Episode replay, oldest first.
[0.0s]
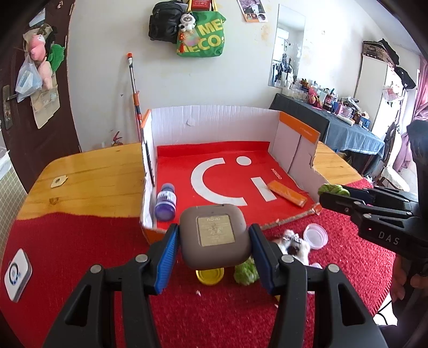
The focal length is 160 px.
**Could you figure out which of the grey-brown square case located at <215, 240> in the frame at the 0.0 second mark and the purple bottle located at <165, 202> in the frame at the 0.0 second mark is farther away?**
The purple bottle.

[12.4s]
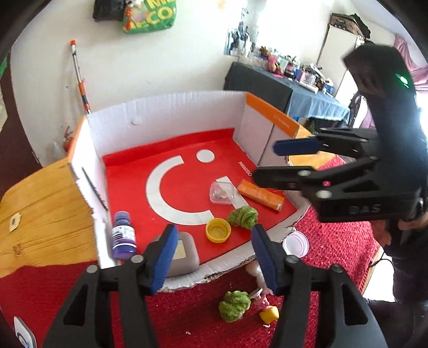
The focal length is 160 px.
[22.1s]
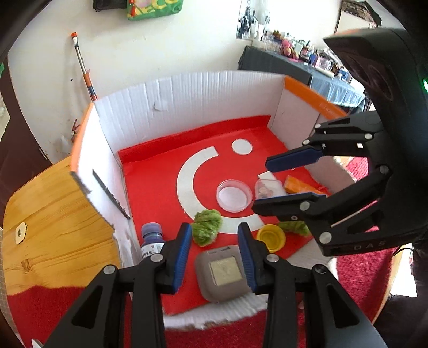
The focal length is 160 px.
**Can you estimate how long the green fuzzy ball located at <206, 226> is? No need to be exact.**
38 millimeters.

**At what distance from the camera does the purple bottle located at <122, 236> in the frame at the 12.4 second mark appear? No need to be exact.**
155 millimeters.

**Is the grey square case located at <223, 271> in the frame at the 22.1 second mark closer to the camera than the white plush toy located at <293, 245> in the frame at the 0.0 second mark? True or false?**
True.

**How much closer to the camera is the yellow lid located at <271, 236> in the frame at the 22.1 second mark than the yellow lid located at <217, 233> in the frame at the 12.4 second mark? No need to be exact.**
37 millimeters.

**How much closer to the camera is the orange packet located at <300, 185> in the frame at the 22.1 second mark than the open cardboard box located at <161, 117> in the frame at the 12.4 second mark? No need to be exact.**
34 millimeters.

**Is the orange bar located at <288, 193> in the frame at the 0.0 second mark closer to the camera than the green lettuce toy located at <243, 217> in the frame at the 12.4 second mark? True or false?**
False.

